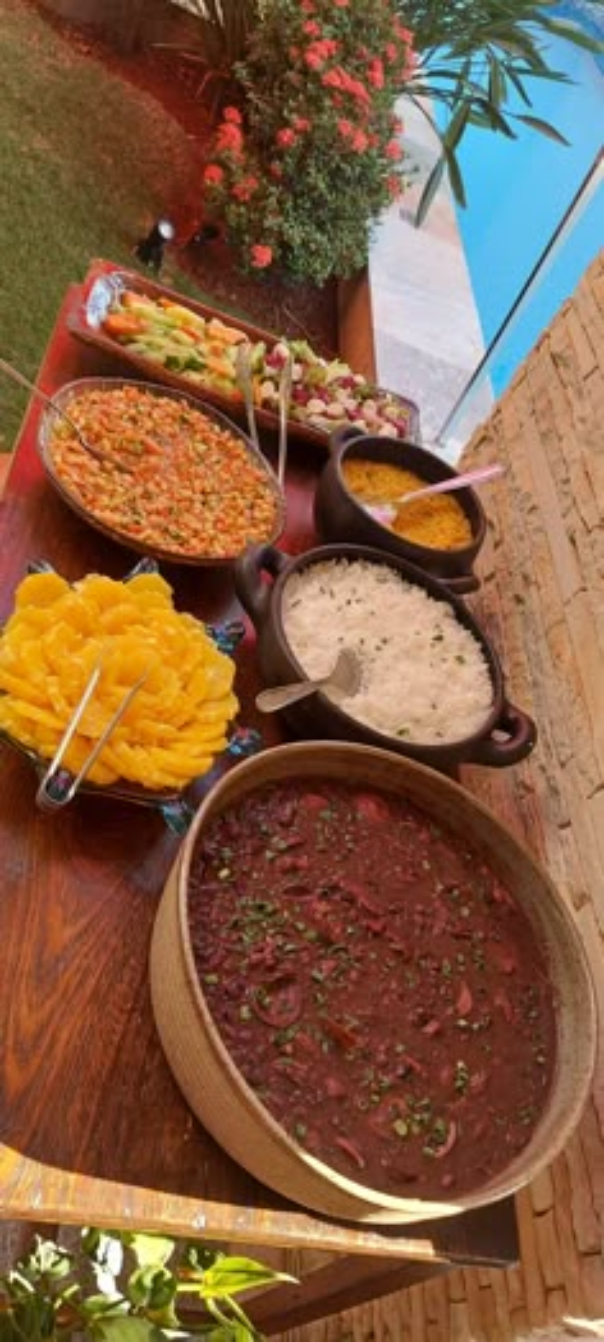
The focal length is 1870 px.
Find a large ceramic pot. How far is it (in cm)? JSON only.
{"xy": [218, 1064], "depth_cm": 141.4}
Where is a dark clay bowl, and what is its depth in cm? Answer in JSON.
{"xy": [328, 715], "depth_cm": 174.6}
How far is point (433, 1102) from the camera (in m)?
1.528
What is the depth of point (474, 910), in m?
1.673
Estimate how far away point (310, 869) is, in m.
1.623
